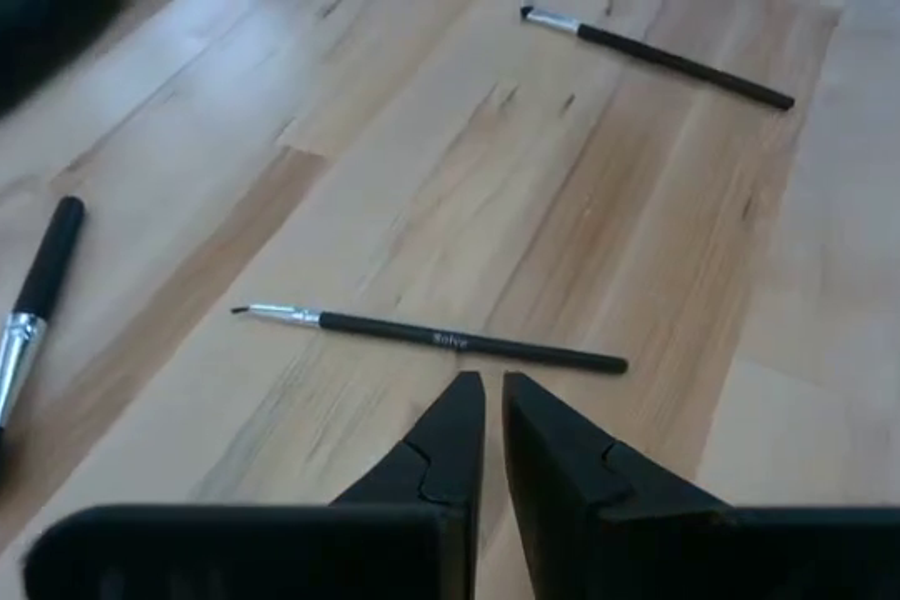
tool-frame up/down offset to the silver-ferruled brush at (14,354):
3.0 cm down
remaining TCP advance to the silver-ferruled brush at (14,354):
8.6 cm
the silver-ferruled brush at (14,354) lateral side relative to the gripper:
Left
